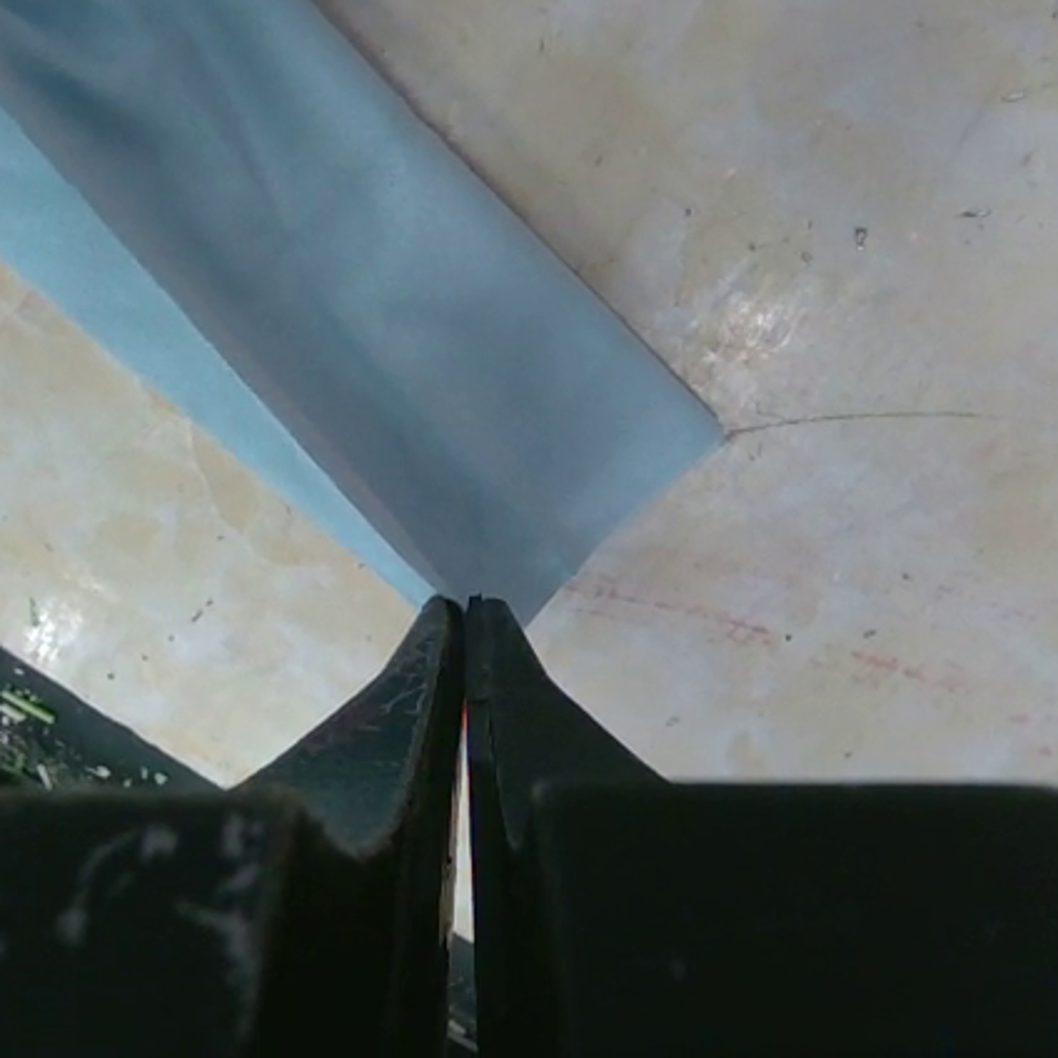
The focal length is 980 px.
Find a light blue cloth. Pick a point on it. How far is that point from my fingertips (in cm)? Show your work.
Where the fingertips would meet: pixel (472, 607), depth ≈ 14.9 cm
Light blue cloth: pixel (223, 193), depth ≈ 15.3 cm
Forward = object depth - fingertip depth = 15.3 - 14.9 = 0.4 cm
Right of the fingertips ≈ -3.9 cm
Down from the fingertips ≈ -6.4 cm
Straight-line distance = sqrt(forward^2 + right^2 + down^2) = sqrt(0.4^2 + (-3.9)^2 + (-6.4)^2) = 7.5 cm
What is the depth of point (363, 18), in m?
0.146
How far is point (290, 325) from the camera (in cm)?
15.9
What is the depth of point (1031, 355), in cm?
15.9
